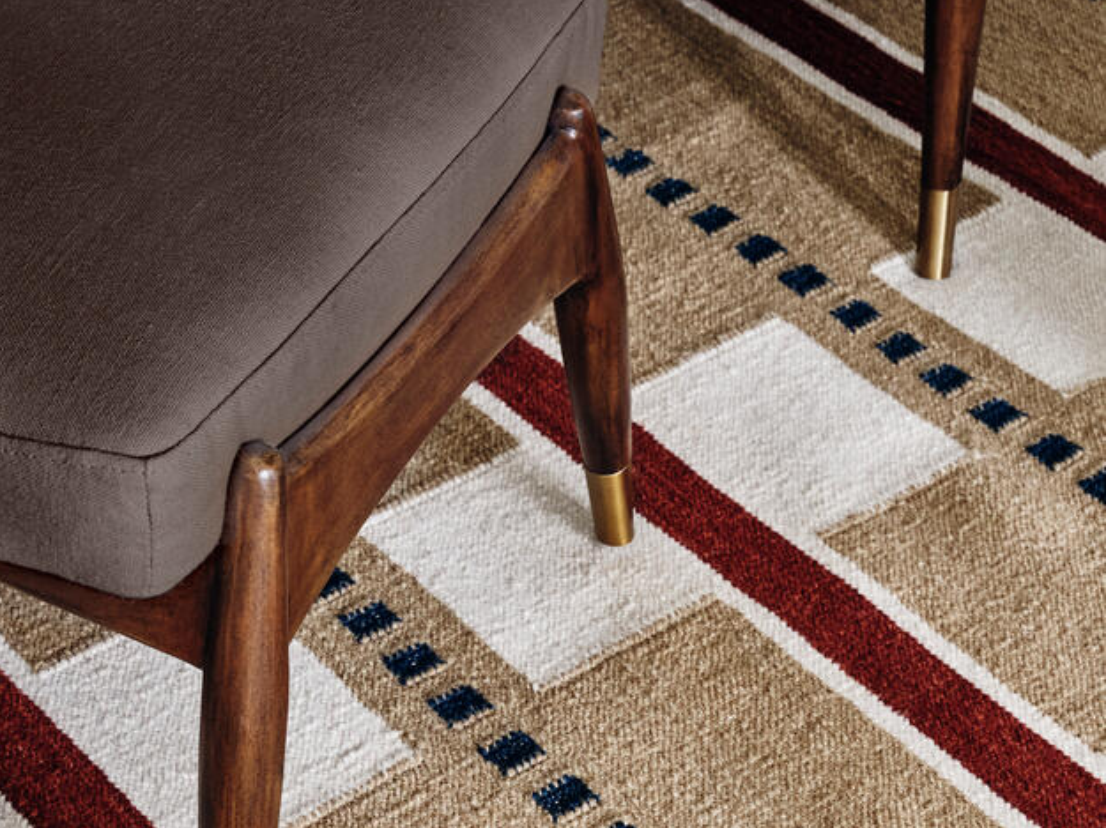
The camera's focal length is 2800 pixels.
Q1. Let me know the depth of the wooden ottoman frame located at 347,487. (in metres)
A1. 1.28 m.

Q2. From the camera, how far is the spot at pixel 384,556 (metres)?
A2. 1.60 m.

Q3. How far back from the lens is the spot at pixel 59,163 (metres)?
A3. 1.25 m.

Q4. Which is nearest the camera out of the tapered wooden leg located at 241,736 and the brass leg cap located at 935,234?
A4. The tapered wooden leg.

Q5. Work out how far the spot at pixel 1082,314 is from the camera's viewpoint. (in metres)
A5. 1.78 m.

